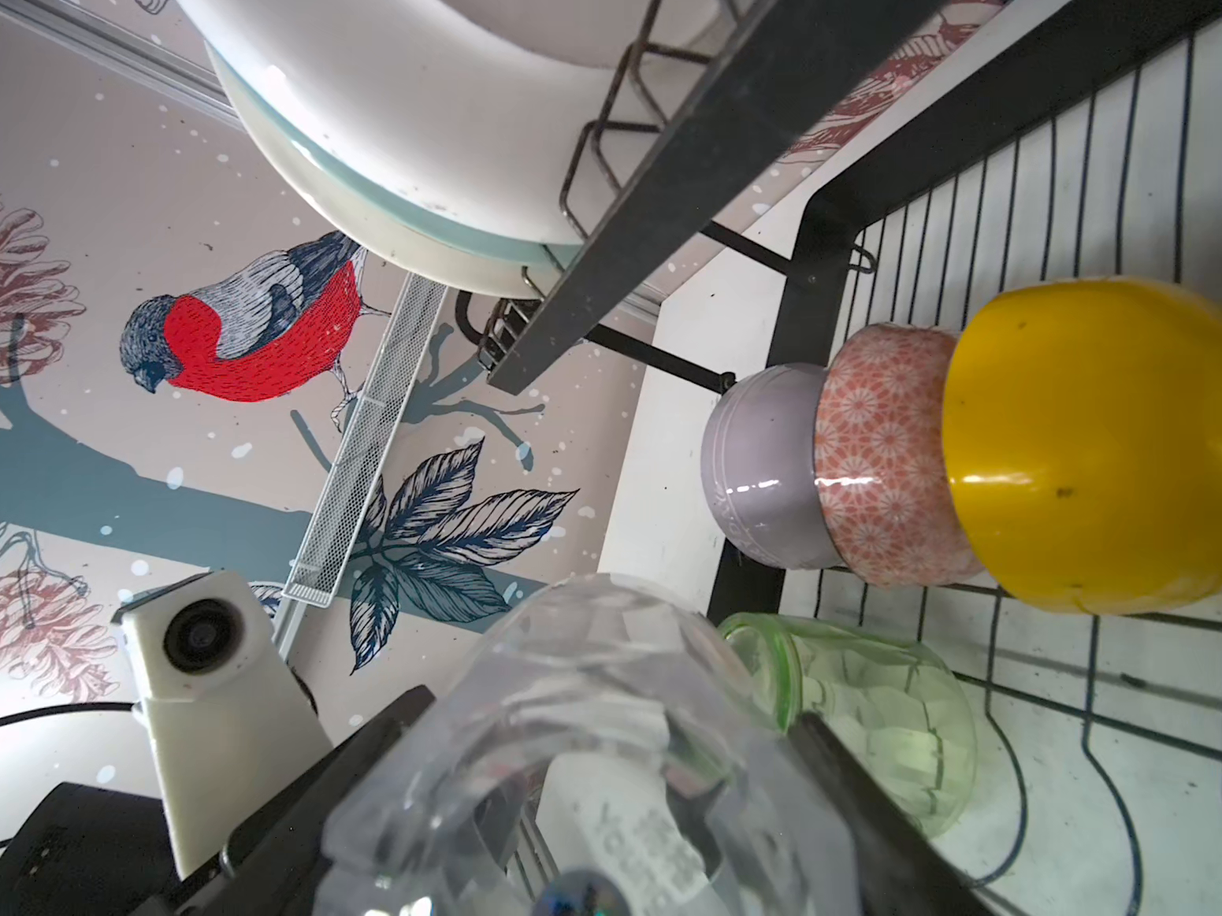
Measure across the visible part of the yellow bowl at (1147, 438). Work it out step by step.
Physical size ≈ 9.2 cm
Opposite edges: (1148, 281), (1148, 610)
Size in pixels = 610 - 281 = 329 px
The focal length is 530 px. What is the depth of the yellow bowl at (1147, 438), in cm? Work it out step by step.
Depth = focal length × physical size / size in pixels = 530 × 9.2 / 329 = 14.8 cm
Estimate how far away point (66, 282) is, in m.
0.644
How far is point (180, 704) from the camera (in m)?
0.169
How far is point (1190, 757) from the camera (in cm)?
18.0
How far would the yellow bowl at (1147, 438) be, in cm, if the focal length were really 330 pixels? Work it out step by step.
Depth = focal length × physical size / size in pixels = 330 × 9.2 / 329 = 9.2 cm
